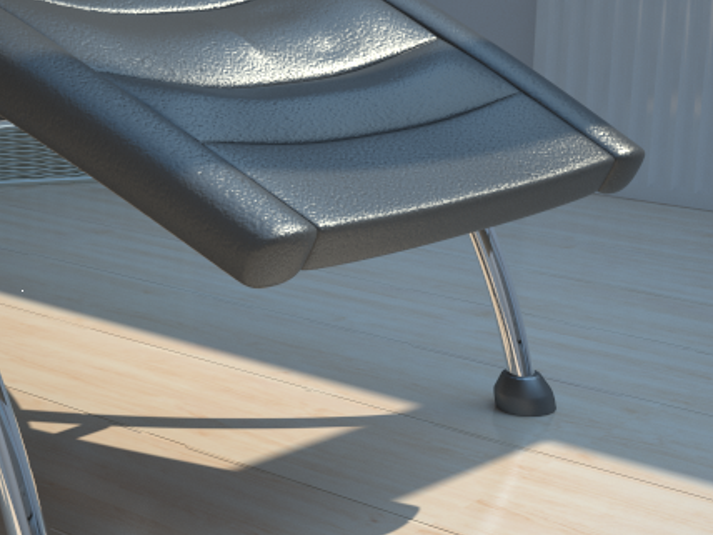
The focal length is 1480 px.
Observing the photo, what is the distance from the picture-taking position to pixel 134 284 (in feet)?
7.70

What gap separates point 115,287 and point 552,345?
71 centimetres

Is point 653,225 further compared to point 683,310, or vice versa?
point 653,225

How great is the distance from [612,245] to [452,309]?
571 millimetres

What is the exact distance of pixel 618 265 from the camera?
8.39 ft

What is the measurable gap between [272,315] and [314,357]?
0.22 m

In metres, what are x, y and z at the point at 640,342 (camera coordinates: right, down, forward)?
(0.40, 0.11, 2.10)

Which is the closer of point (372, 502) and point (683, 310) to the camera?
point (372, 502)

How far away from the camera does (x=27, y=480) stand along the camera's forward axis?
1.21 m

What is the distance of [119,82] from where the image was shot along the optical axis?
1247 millimetres

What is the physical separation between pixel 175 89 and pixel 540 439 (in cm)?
66

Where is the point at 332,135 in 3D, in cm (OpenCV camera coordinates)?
(-2, -12, 136)

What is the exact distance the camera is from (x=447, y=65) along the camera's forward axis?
5.15 ft

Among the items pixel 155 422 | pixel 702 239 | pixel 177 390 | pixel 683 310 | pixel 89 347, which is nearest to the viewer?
pixel 155 422

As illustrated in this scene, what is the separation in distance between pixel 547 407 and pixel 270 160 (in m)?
0.68

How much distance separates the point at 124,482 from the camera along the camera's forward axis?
1.53 metres

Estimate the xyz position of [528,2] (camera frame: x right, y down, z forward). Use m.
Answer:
(0.39, -0.60, 3.37)

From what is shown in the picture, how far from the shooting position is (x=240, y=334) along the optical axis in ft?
6.84

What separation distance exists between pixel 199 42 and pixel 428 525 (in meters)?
0.52

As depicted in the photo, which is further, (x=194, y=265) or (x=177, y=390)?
(x=194, y=265)

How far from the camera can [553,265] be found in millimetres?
2544

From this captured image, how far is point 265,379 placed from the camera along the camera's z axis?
1887mm

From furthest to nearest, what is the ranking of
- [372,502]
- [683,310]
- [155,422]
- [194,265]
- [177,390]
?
[194,265] > [683,310] > [177,390] > [155,422] > [372,502]
